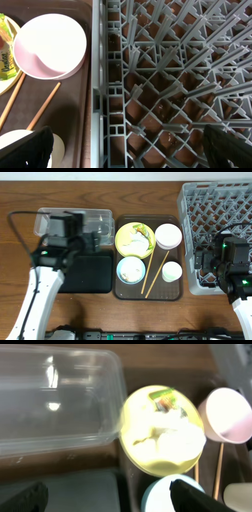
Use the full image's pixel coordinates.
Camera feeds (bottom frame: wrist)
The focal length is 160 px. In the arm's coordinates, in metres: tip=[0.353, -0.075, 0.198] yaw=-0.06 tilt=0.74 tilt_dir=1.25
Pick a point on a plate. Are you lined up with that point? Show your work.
Plate: pixel (145, 465)
Spot straight below the gripper: (80, 477)
Error right in the picture ~ 0.122 m
Error up in the picture ~ 0.023 m
Picture right, in the arm's axes = (cos(yaw), sin(yaw)) = (cos(-0.06), sin(-0.06)) = (0.998, -0.060)
Picture up, in the arm's axes = (-sin(yaw), cos(yaw)) = (0.060, 0.998)
Move = error right * picture right + error up * picture up = 0.122 * (0.998, -0.060) + 0.023 * (0.060, 0.998) = (0.123, 0.016) m
Goal = tip + move = (0.353, -0.075) + (0.123, 0.016) = (0.476, -0.059) m
Length of the move = sqrt(0.123**2 + 0.016**2) = 0.124 m
Lined up (within 0.02 m)? 0.124 >= 0.02, so no
